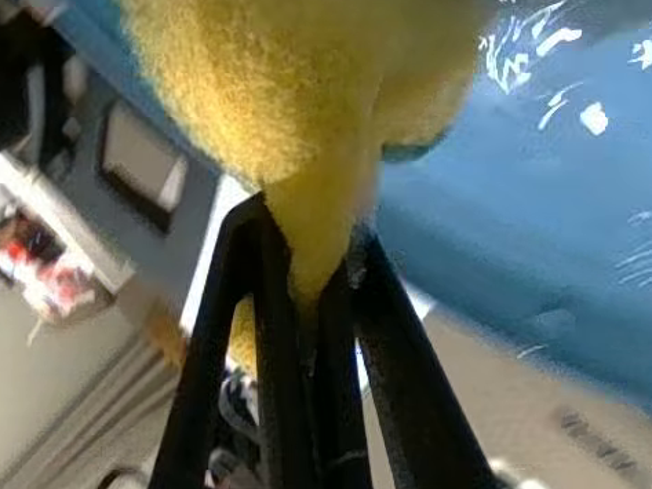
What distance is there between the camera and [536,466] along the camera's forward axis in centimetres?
31.9

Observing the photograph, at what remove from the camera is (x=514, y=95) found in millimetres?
164

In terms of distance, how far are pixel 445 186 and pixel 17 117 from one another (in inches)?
11.49

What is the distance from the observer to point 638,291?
0.562 feet

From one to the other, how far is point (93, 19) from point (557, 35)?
0.09m

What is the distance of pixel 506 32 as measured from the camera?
0.15m

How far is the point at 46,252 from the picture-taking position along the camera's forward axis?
1.68 m

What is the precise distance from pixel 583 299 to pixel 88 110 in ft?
1.03

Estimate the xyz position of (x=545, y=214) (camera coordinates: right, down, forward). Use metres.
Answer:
(0.041, -0.006, 0.179)

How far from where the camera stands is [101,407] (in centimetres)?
448.9

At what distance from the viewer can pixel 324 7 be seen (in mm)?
103

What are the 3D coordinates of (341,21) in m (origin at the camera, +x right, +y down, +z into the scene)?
(0.001, -0.026, 0.103)

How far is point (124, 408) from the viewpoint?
447.1 centimetres

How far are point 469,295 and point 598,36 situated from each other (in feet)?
0.22

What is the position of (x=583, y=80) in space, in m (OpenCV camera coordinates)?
(0.041, -0.027, 0.152)

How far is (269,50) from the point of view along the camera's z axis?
103 mm
